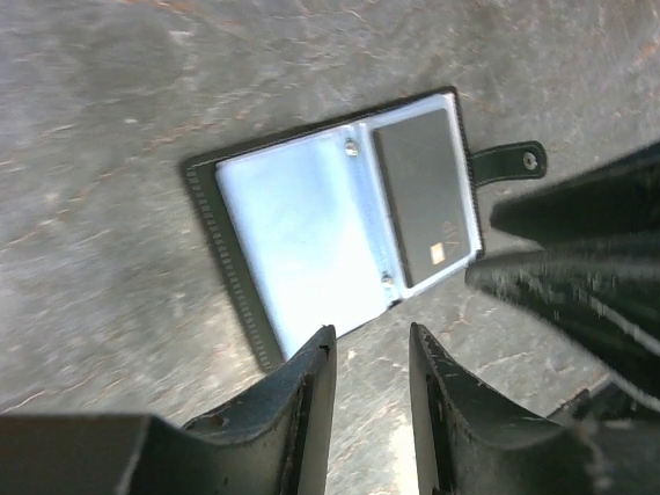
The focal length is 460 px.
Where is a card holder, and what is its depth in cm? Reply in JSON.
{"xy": [295, 226], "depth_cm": 20.7}
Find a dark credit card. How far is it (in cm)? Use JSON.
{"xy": [425, 199], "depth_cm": 24.7}
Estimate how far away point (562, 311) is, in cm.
15.8
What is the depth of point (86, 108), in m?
0.161
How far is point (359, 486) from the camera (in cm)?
26.4
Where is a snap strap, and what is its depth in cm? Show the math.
Location: (515, 161)
Edges: (506, 145), (511, 179)
Size in pixels = sqrt((511 - 506)^2 + (179 - 145)^2) = 34 px
Real size ≈ 2.1 cm
Depth = focal length * real size / size in pixels = 460 * 2.1 / 34 = 28.4 cm
